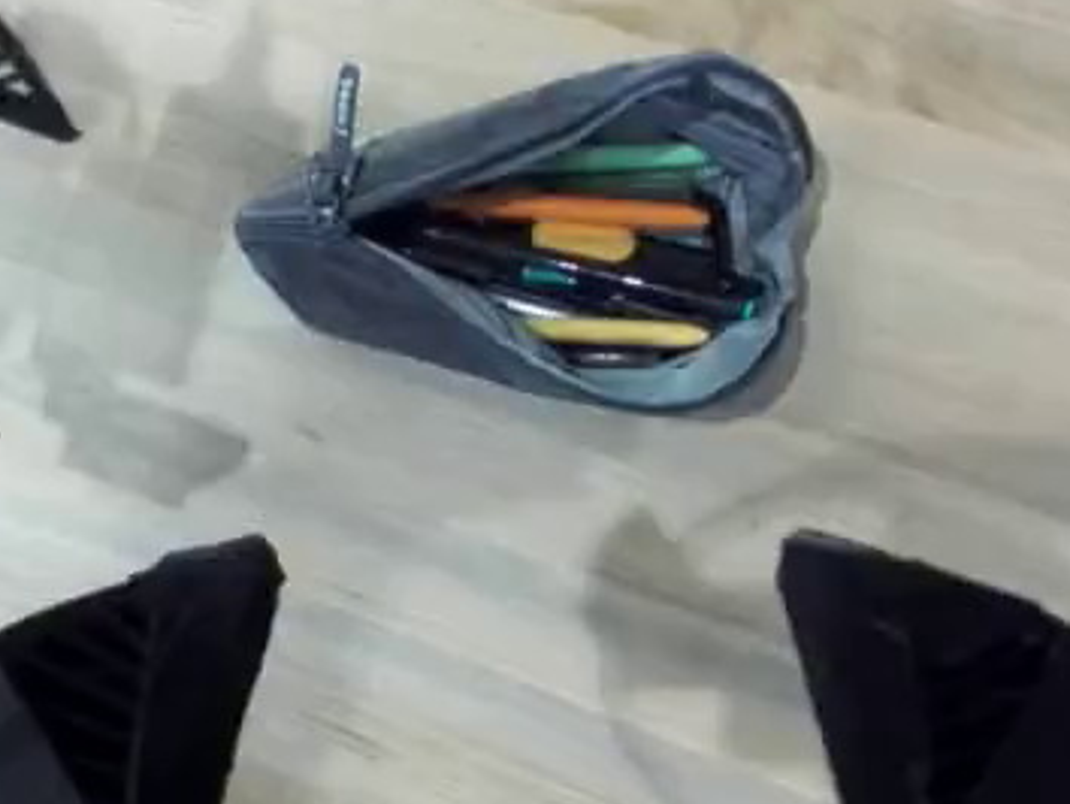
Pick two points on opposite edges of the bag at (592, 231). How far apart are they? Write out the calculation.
True span ≈ 22.2 cm
Edge pixels: (237, 231), (805, 231)
Span in pixels = 805 - 237 = 568 px
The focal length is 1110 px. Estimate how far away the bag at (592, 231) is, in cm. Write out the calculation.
Distance from the camera = focal length · true span / span in pixels = 1110 · 22.2 / 568 = 43.4 cm
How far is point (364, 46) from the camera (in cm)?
49.7
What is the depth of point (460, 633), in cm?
49.7
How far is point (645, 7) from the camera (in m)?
0.472
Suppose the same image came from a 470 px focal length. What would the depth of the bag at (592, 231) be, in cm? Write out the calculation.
Distance from the camera = focal length · true span / span in pixels = 470 · 22.2 / 568 = 18.4 cm
